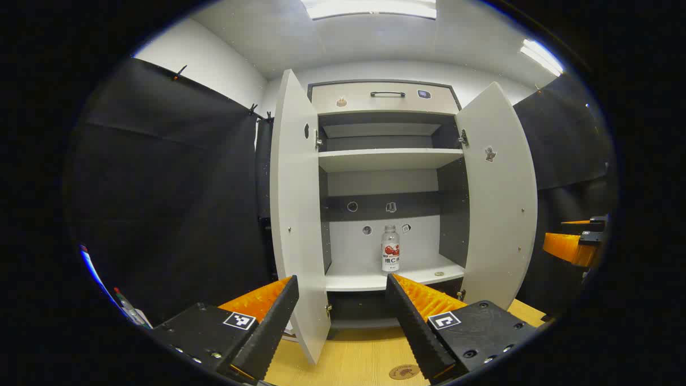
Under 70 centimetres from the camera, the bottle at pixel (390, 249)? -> Yes
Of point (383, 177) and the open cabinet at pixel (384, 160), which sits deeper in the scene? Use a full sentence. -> Of point (383, 177) and the open cabinet at pixel (384, 160), the more distant from the viewpoint is point (383, 177).
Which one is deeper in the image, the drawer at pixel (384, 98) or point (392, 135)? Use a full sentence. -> In this photo, of point (392, 135) and the drawer at pixel (384, 98), the more distant one is point (392, 135).
